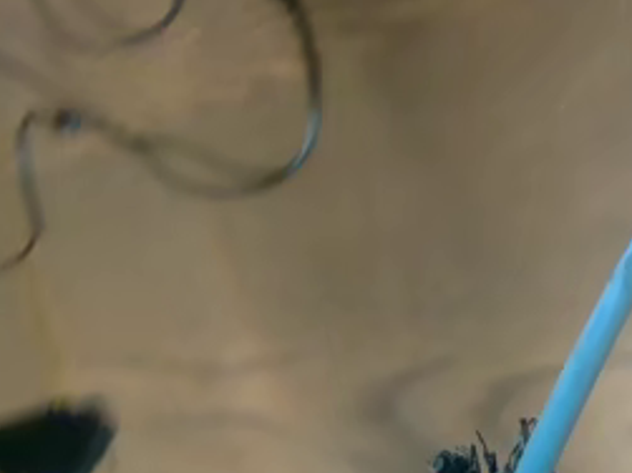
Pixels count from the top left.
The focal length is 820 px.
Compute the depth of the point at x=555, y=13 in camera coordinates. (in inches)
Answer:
Roughly 14.1 inches from the viewpoint.
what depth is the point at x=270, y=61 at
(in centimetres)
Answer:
About 52.5 centimetres.
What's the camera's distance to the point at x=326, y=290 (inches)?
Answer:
I'd say 21.1 inches.
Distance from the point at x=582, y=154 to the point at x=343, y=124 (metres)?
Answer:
Roughly 0.164 metres in a straight line.
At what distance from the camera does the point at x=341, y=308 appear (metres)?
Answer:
I'd estimate 0.528 metres.
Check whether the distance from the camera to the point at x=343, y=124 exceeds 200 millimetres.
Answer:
Yes
